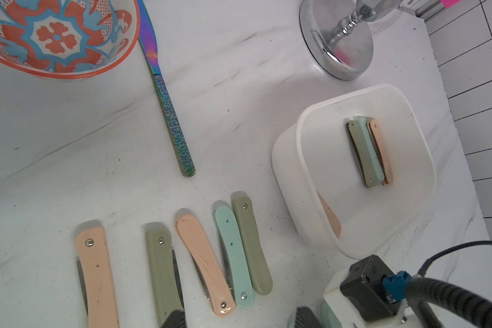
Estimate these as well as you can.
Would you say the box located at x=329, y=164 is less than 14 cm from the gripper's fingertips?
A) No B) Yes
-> A
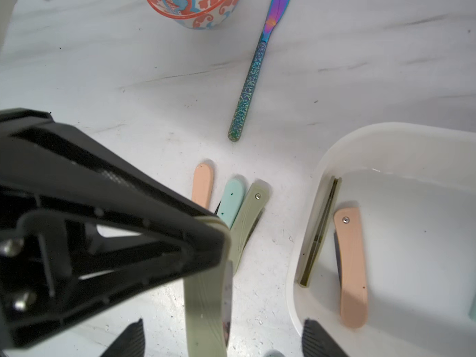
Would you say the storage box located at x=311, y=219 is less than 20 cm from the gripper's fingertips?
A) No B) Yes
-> B
